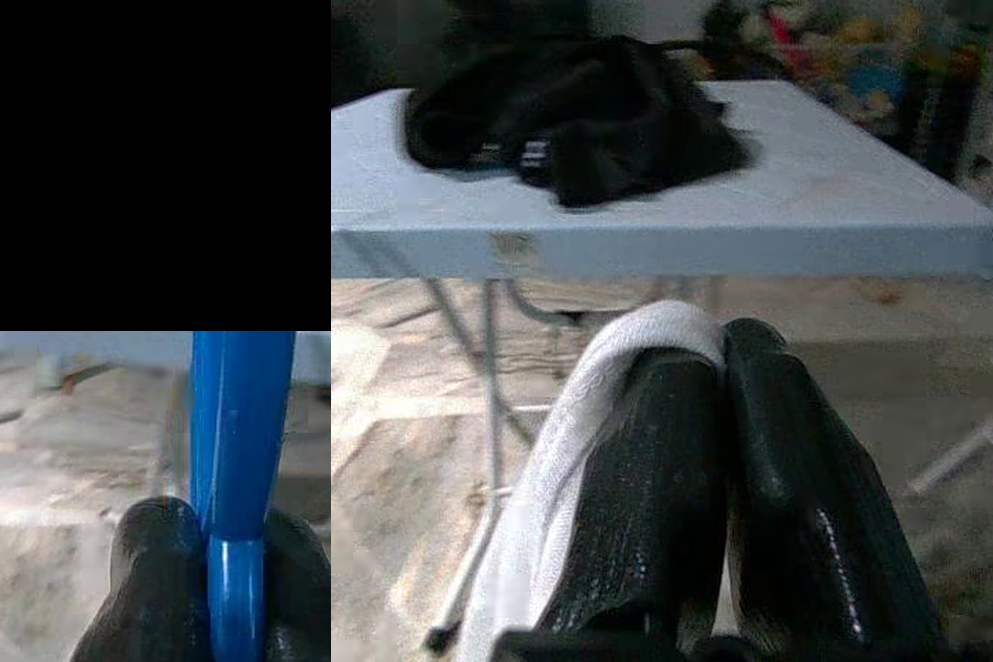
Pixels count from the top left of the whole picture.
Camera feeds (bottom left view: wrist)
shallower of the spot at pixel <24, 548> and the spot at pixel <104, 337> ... The spot at pixel <104, 337>
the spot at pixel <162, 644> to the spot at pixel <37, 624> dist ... 1145 millimetres
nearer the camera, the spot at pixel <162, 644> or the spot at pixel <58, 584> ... The spot at pixel <162, 644>
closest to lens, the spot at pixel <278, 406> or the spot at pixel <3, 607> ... The spot at pixel <278, 406>
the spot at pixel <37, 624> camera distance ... 1151 millimetres
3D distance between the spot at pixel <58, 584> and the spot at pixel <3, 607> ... 125 millimetres
